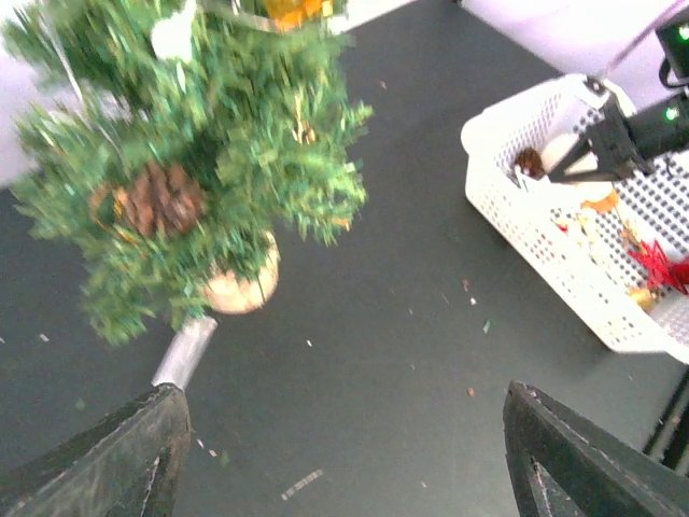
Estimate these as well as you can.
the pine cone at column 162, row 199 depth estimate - 222 millimetres
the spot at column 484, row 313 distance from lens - 496 millimetres
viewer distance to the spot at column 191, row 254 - 242 millimetres
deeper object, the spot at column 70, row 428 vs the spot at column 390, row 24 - The spot at column 390, row 24
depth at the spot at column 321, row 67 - 206 millimetres
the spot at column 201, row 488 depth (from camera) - 375 millimetres
